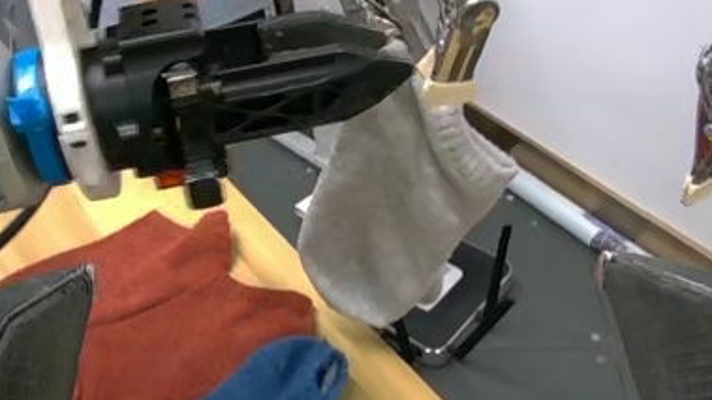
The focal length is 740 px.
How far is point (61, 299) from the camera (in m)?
0.091
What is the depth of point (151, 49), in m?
0.250
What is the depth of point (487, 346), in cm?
117.5
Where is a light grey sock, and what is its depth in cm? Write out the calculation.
Position in the image: (410, 179)
Edges: (331, 158), (453, 249)
Span in pixels = sqrt((453 - 331)^2 + (249 - 158)^2) = 152 px
Physical span ≈ 7.4 cm
Distance = focal length * physical span / span in pixels = 740 * 7.4 / 152 = 36.0 cm
